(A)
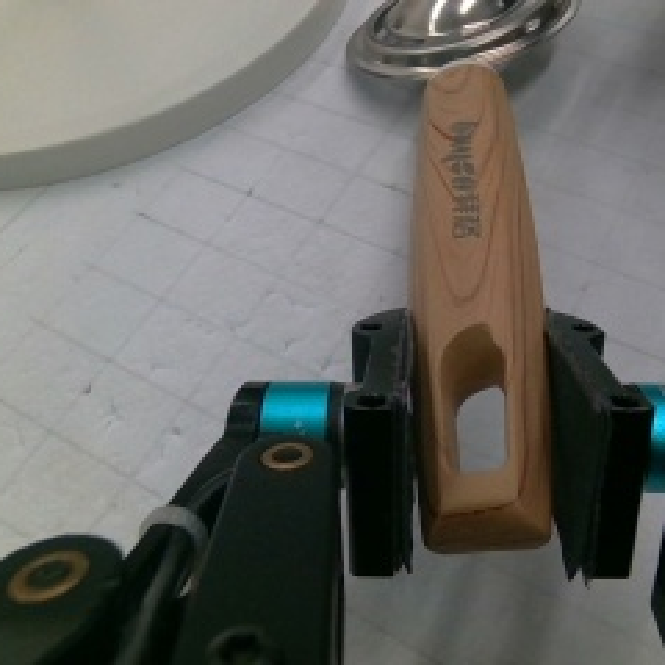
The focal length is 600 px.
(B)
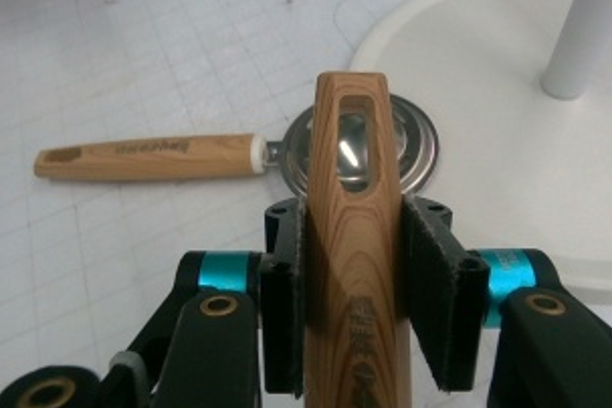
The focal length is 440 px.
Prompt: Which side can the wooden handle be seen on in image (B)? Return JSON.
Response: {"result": "left"}

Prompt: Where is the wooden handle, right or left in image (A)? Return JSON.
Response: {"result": "right"}

